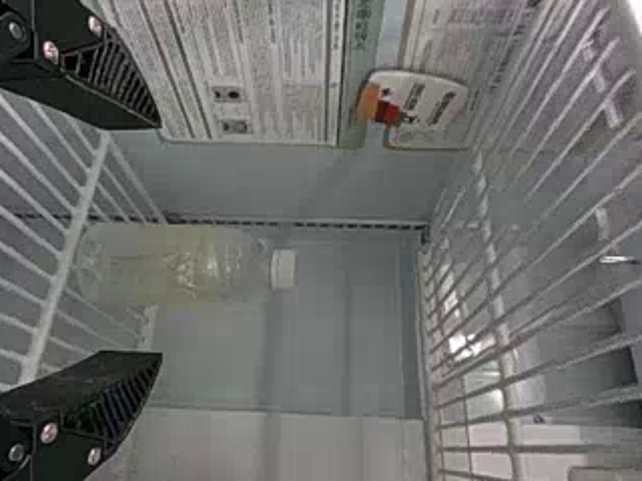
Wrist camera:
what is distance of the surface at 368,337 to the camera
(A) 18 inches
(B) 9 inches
A
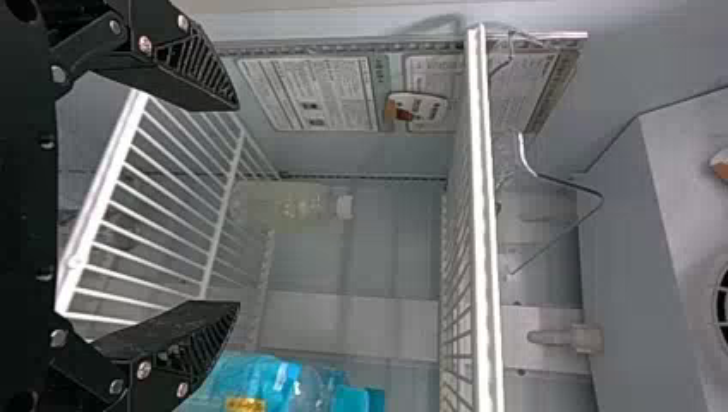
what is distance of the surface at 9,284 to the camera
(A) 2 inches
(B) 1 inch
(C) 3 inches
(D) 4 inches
C
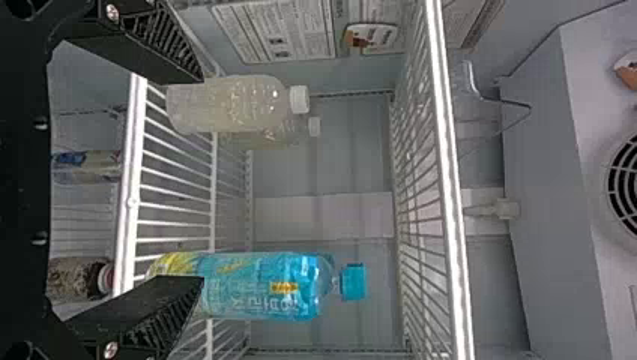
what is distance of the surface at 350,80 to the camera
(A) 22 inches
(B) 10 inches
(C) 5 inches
A
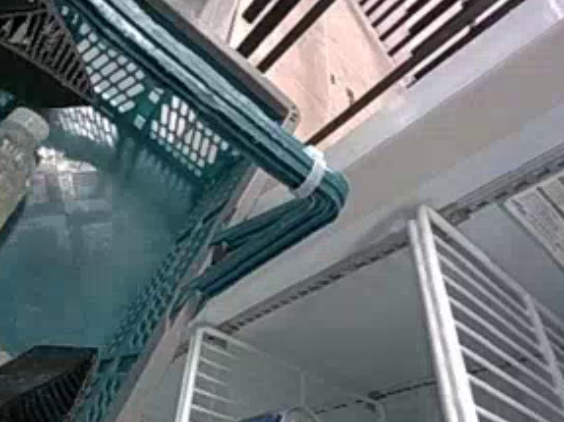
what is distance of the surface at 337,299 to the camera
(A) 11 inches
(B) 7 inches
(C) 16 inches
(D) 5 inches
C
